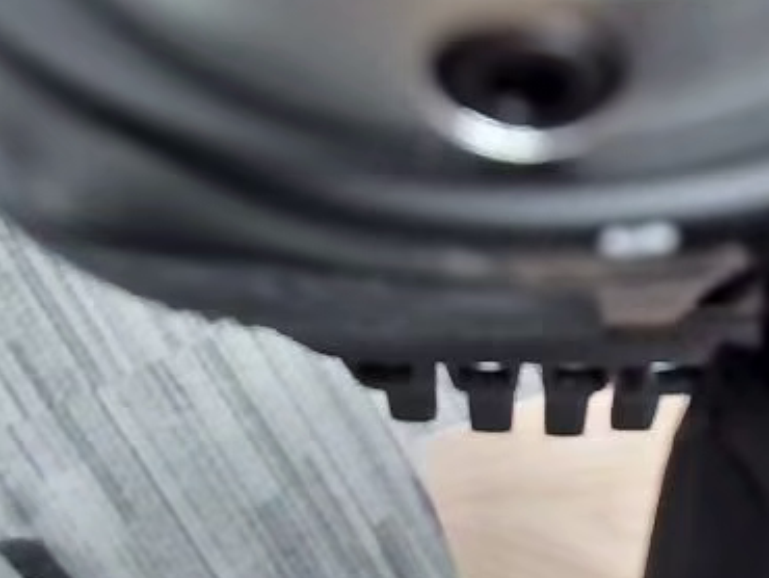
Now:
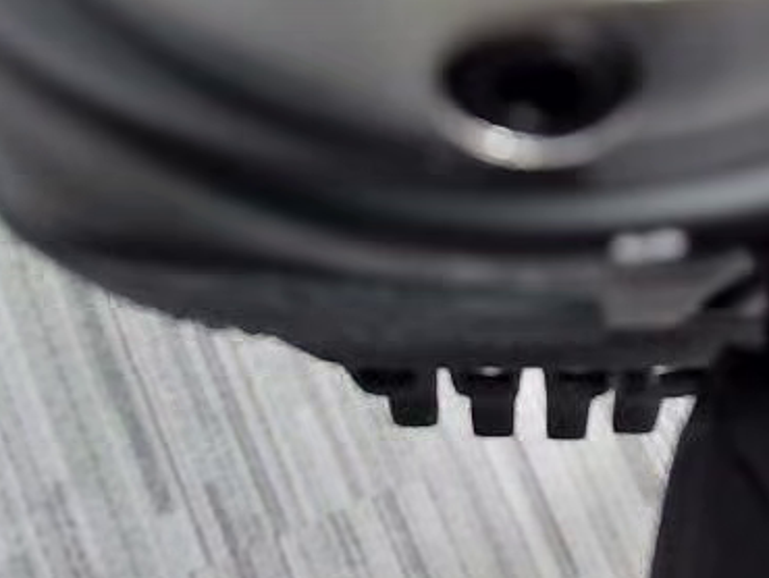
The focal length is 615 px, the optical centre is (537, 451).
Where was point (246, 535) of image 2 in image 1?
[60, 389]
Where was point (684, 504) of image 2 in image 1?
on the gripper
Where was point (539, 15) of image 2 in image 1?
moved
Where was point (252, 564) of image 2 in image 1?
[72, 415]
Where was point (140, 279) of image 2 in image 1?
on the gripper
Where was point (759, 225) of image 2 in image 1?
on the gripper
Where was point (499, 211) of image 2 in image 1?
moved
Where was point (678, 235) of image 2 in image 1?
moved
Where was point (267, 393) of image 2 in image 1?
hidden
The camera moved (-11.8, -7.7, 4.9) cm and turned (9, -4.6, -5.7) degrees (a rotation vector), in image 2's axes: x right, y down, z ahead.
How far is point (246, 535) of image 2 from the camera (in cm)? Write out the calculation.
Match in image 1: (60, 389)
Lens distortion: small
With the camera's turn undone = (60, 389) rotated by (-9, 4.6, 5.7) degrees = (141, 445)
Shift in x = 141 - 246 = -105 px
Pixels from centre = 141 - 537 = -396 px
Depth = (focal length * move right - pixels from centre * move ahead) / shift = (615 * (-11.8) - (-396) * 4.9) / (-105) = (-7257 - (-1940.4)) / (-105) = -5316.6 / (-105) = 50.6 cm
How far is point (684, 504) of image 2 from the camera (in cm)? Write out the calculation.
Match in image 1: it moves with the camera, so can't triangulate
Estimated depth ≈ 6.4 cm
